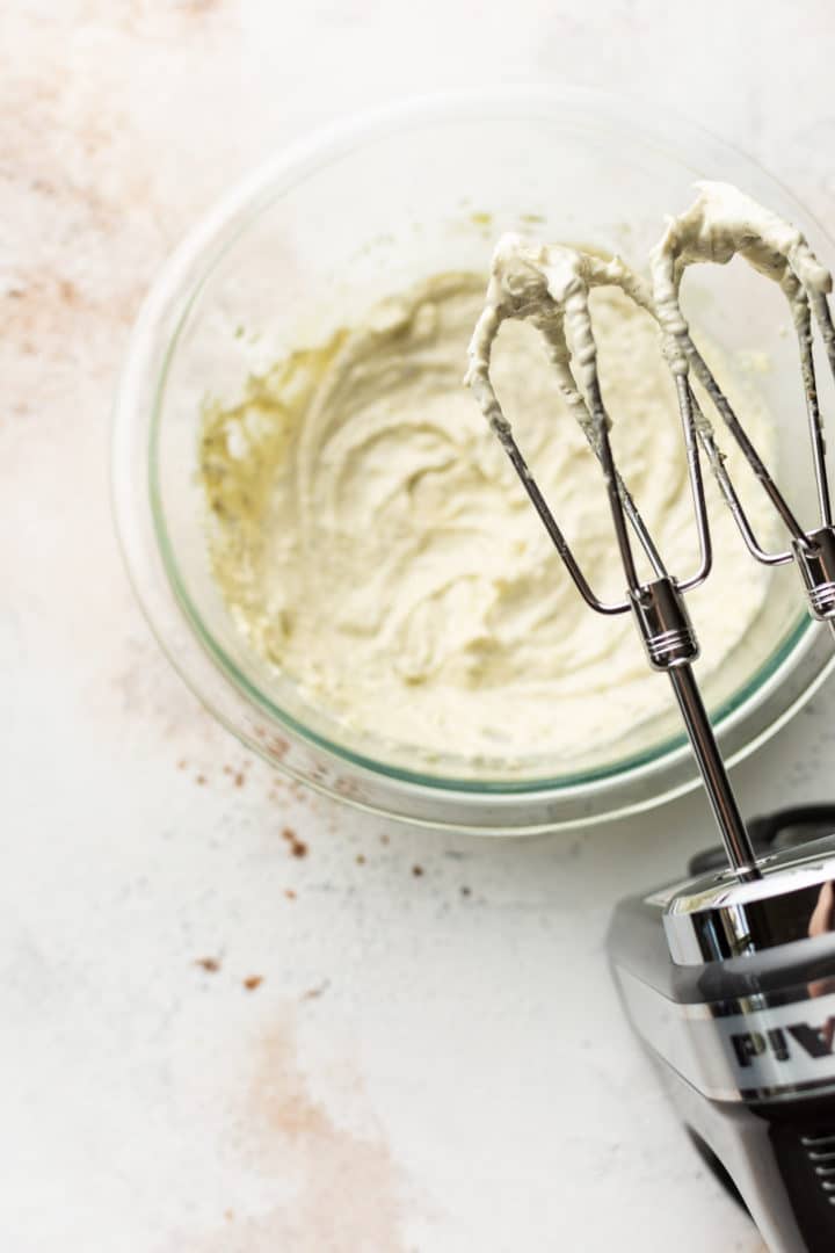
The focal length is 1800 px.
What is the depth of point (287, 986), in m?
0.567
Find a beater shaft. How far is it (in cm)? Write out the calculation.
Pixel: (658, 598)
Endpoints: (513, 237), (753, 874)
Size in the image = sqrt((753 - 513)**2 + (874 - 237)**2) = 681 px
Physical size ~ 15.2 cm
Depth = focal length * physical size / size in the image = 1800 * 15.2 / 681 = 40.2 cm
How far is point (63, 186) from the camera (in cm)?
57.6
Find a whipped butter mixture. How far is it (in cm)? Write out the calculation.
Pixel: (457, 534)
Endpoints: (202, 469), (757, 599)
Size in the image = sqrt((757 - 202)**2 + (599 - 469)**2) = 570 px
Physical size ~ 18.4 cm
Depth = focal length * physical size / size in the image = 1800 * 18.4 / 570 = 58.1 cm
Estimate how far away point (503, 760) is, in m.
0.553
